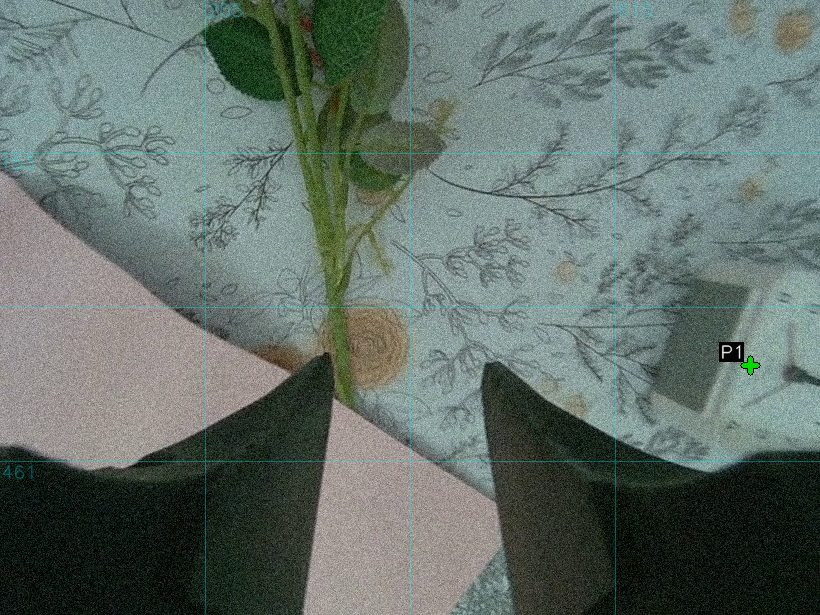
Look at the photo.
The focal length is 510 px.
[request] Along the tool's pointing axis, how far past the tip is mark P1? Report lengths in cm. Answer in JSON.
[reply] {"estimate_cm": 3.5}
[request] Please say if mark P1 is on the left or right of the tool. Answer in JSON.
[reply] {"estimate": "right"}
